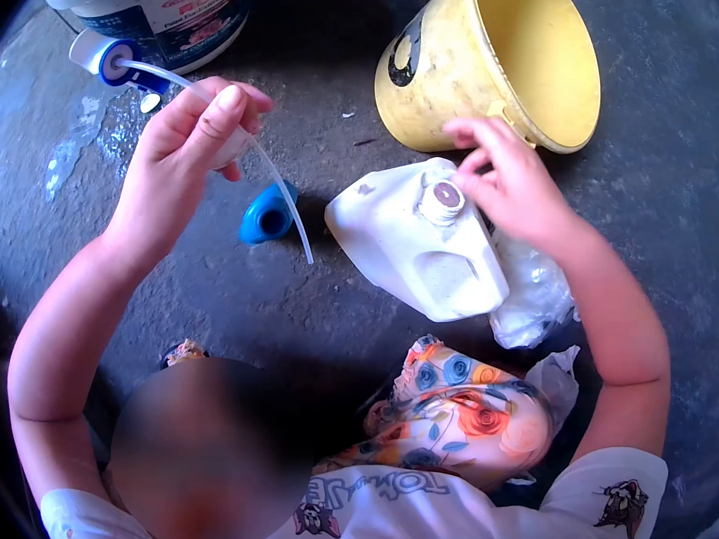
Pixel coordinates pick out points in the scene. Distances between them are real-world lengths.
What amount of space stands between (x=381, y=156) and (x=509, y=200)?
34.6 centimetres

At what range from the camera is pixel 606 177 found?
430mm

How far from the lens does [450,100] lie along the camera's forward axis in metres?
0.289

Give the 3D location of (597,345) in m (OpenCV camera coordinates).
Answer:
(0.218, 0.073, 0.193)

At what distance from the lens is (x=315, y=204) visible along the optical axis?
0.481 m

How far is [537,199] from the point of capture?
170 mm

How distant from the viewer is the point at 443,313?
0.319m

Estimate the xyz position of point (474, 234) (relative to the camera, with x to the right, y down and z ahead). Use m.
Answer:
(0.109, -0.034, 0.259)

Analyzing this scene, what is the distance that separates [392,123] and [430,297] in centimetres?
31.1

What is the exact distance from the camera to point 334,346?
523 millimetres

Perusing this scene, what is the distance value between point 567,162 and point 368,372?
66.3cm

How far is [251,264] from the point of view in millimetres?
443

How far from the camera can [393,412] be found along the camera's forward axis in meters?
0.457

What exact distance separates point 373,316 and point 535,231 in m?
0.398

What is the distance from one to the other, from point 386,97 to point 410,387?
490 millimetres

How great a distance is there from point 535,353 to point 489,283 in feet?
1.805

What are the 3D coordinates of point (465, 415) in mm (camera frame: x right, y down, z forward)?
(113, 162, 272)

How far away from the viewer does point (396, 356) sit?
1.866 feet
